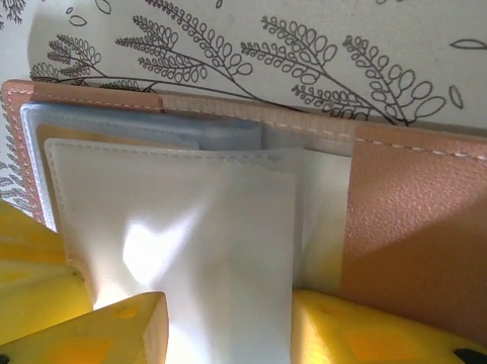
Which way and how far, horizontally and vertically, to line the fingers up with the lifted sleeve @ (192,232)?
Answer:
0.8cm left / 1.9cm up
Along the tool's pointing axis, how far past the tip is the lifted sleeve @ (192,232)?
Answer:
0.5cm
